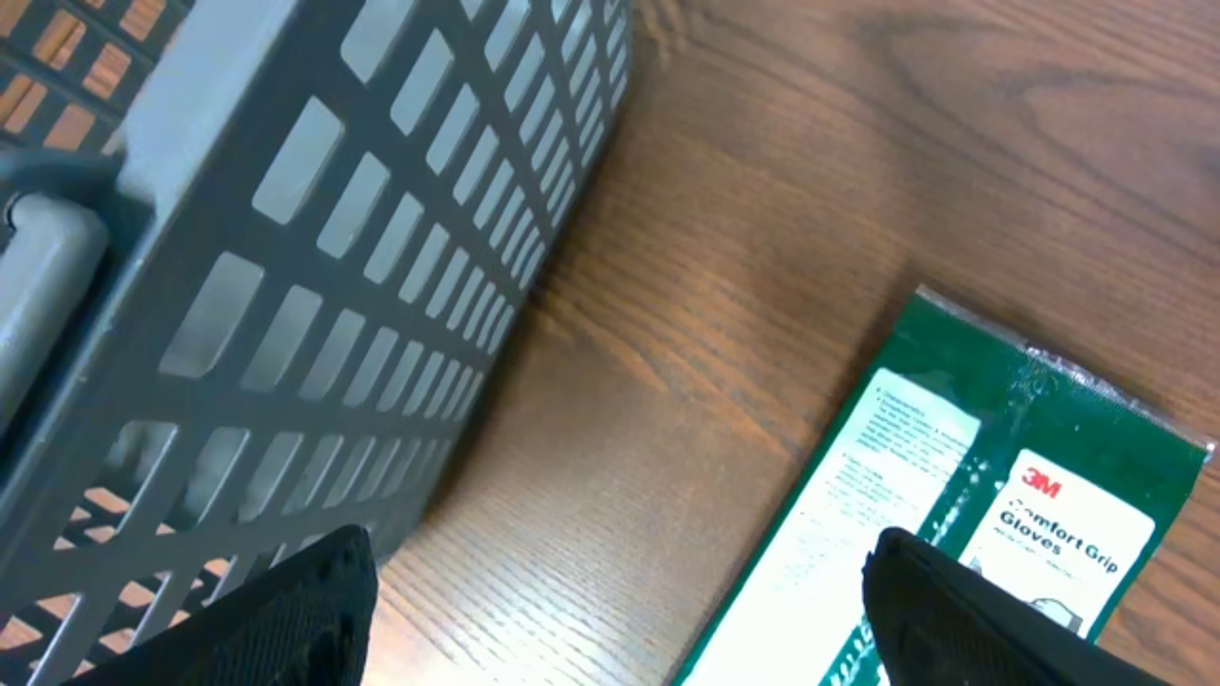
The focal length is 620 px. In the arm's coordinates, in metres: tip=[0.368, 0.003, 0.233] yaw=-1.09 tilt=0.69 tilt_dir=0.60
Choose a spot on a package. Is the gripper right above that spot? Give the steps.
Package: pixel (988, 450)
Going straight down, the gripper lands at: (656, 511)
Offset right in the image ~ 0.152 m
Offset up in the image ~ 0.030 m
Image right, in the arm's axes = (cos(yaw), sin(yaw)) = (cos(-1.09), sin(-1.09)) = (0.462, -0.887)
Image up, in the arm's axes = (-sin(yaw), cos(yaw)) = (0.887, 0.462)
Move = offset right * image right + offset up * image up = 0.152 * (0.462, -0.887) + 0.030 * (0.887, 0.462) = (0.097, -0.121) m
Goal = tip + move = (0.368, 0.003) + (0.097, -0.121) = (0.465, -0.118) m
Distance to move = sqrt(0.097**2 + (-0.121)**2) = 0.155 m
Lined up (within 0.02 m)? 0.155 >= 0.02, so no
